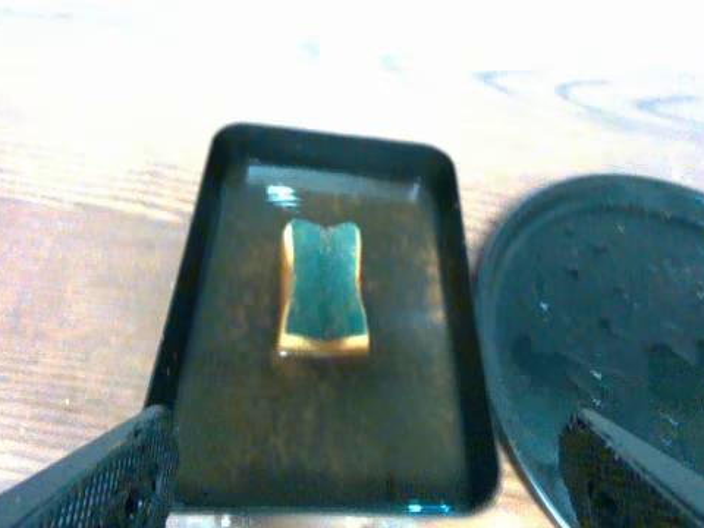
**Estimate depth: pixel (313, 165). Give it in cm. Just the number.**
39.2

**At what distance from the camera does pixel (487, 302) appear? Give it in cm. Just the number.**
33.8

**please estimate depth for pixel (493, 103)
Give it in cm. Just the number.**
49.1

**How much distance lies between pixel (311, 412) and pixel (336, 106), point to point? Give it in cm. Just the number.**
29.2

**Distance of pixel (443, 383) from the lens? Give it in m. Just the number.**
0.306

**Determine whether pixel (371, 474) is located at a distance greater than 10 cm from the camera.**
Yes

